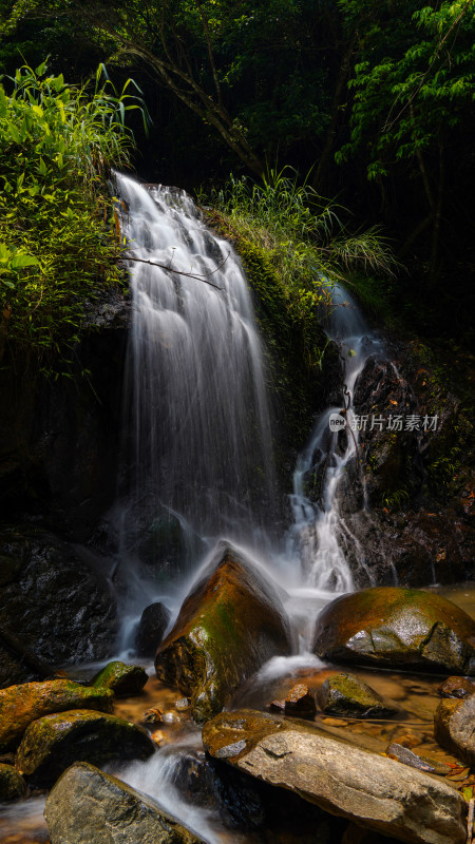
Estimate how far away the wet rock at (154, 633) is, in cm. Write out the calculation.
Endpoints: (162, 603), (139, 657)
Physical size ≈ 41.7 cm
Size in pixels = √((162 − 139)² + (657 − 603)²) = 59 px
Focal length ≈ 500 px
Depth = focal length × physical size ÷ size in pixels = 500 × 41.7 ÷ 59 = 353.4 cm
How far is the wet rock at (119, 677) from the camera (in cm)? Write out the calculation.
Endpoints: (100, 670), (142, 690)
Physical size ≈ 26.1 cm
Size in pixels = √((142 − 100)² + (690 − 670)²) = 47 px
Depth = focal length × physical size ÷ size in pixels = 500 × 26.1 ÷ 47 = 277.7 cm
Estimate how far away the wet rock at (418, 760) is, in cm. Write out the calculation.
Endpoints: (387, 747), (447, 774)
Physical size ≈ 27.3 cm
Size in pixels = √((447 − 387)² + (774 − 747)²) = 66 px
Depth = focal length × physical size ÷ size in pixels = 500 × 27.3 ÷ 66 = 206.8 cm
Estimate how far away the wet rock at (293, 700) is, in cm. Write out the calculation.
Endpoints: (269, 707), (316, 707)
Physical size ≈ 24.5 cm
Size in pixels = 316 − 269 = 47 px
Depth = focal length × physical size ÷ size in pixels = 500 × 24.5 ÷ 47 = 260.6 cm
